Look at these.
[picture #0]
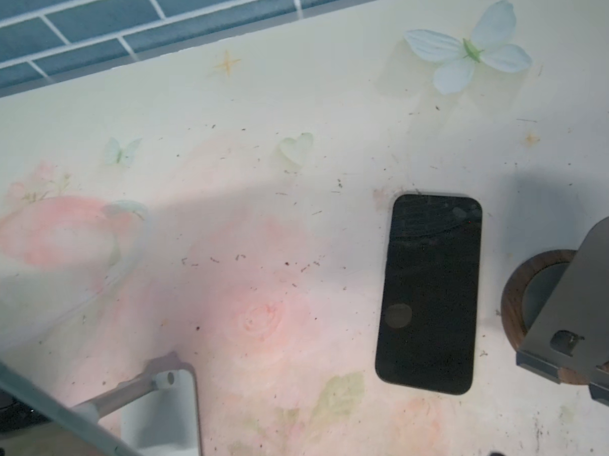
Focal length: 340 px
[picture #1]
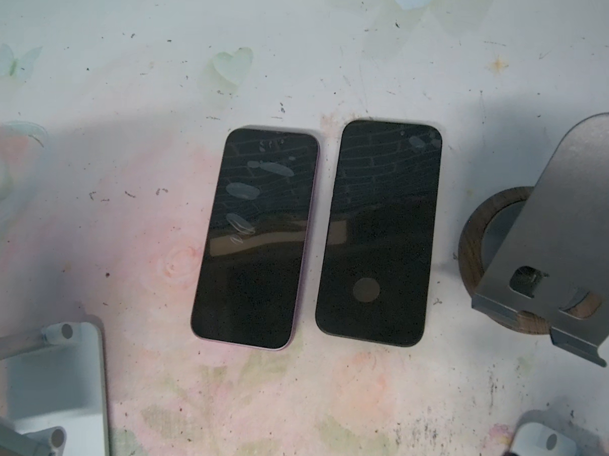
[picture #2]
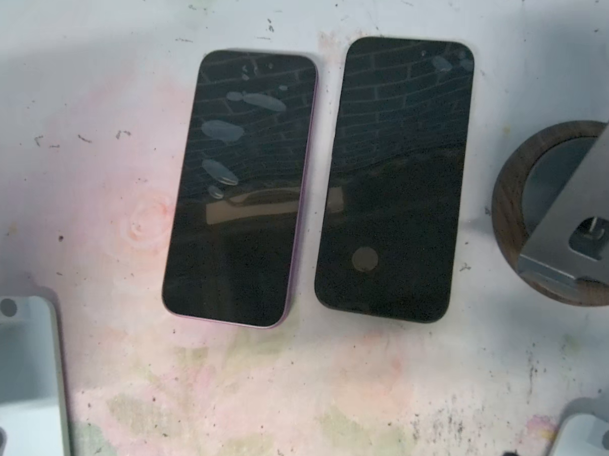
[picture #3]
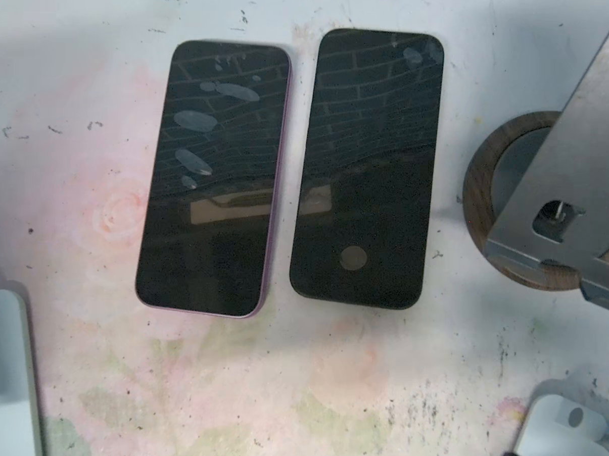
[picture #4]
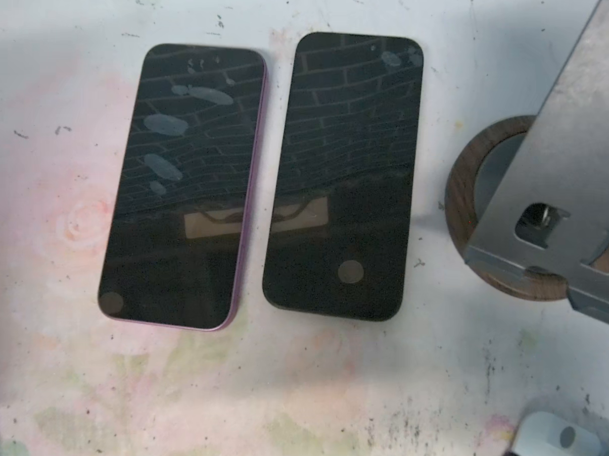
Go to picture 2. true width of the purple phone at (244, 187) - 7.0 cm
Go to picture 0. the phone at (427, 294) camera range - 27.2 cm
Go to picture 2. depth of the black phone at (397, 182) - 18.7 cm
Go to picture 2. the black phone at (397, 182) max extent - 14.8 cm
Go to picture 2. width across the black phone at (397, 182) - 7.1 cm
